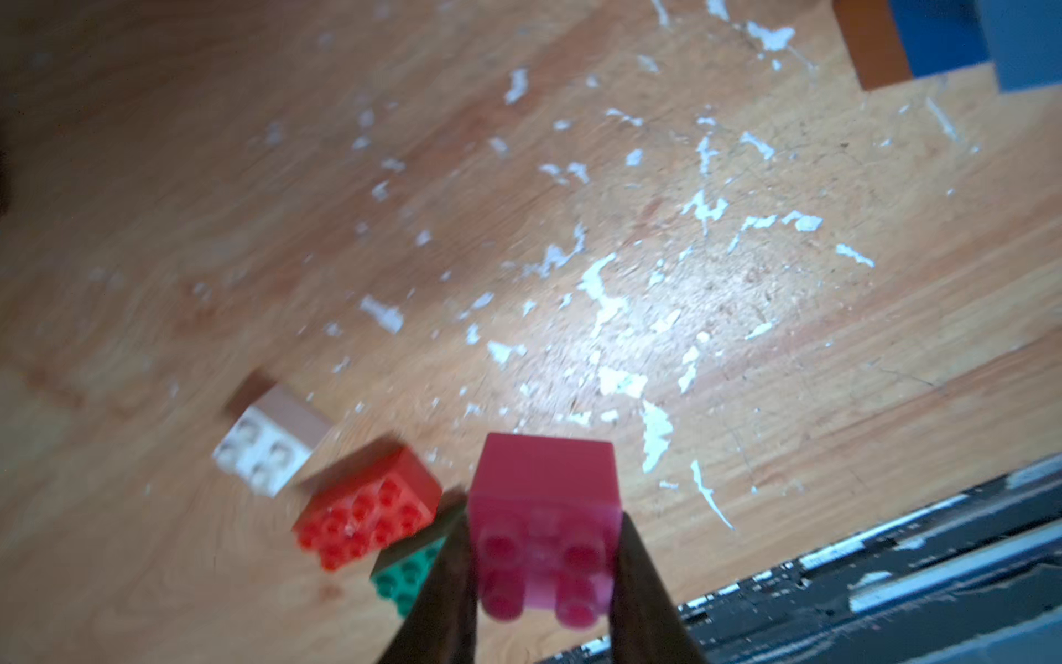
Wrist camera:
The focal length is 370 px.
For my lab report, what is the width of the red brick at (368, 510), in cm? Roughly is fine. 4
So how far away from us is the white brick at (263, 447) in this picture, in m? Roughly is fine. 0.16
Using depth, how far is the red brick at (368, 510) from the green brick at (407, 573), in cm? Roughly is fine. 4
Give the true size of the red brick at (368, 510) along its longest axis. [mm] 69
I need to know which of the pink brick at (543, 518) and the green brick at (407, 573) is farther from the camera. green brick
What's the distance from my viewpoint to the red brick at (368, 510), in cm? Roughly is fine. 17
